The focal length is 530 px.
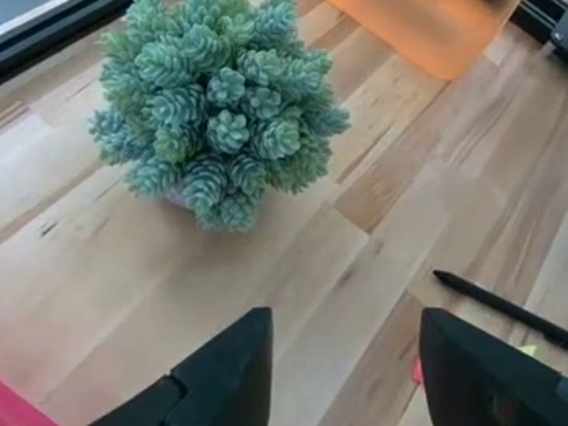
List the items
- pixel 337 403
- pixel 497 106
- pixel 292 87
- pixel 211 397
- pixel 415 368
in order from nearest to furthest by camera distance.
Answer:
pixel 211 397 < pixel 292 87 < pixel 337 403 < pixel 415 368 < pixel 497 106

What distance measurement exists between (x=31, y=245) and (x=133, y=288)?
0.224ft

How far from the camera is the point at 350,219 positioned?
16.37 inches

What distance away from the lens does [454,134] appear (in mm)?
497

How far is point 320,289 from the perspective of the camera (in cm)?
37.8

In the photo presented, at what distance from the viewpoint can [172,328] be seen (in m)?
0.336

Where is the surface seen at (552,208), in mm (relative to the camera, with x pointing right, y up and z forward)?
(252, 5, 483)

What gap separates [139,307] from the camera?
337mm

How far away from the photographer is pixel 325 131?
12.71 inches

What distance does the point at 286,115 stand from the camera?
29.6 cm

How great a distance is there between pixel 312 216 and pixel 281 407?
14.6cm

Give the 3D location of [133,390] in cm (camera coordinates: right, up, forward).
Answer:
(-8.9, -10.6, 31.1)

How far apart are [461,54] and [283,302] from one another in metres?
0.347

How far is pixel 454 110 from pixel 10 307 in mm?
415

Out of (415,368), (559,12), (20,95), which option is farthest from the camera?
(559,12)

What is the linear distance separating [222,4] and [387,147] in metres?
0.219

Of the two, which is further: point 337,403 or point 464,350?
point 337,403

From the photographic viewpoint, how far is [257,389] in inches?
3.24

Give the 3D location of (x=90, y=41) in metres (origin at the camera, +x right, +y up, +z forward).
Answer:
(-0.153, 0.136, 0.434)

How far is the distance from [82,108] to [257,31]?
16.9cm

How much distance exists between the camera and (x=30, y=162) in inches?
14.49

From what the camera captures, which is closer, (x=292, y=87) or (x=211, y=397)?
(x=211, y=397)
